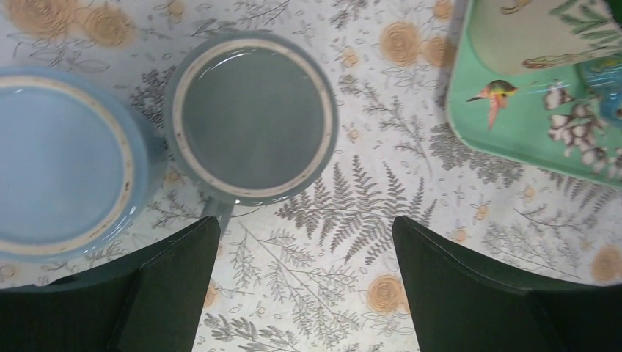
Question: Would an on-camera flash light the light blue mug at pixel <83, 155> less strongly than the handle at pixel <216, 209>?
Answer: no

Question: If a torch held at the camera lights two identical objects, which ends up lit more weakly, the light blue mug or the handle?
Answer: the handle

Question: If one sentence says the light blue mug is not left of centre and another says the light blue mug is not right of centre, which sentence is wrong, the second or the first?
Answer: the first

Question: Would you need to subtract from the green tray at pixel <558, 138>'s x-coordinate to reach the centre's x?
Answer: yes

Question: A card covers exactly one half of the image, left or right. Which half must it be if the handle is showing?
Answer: right

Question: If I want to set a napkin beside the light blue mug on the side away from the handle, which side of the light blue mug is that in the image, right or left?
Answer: left

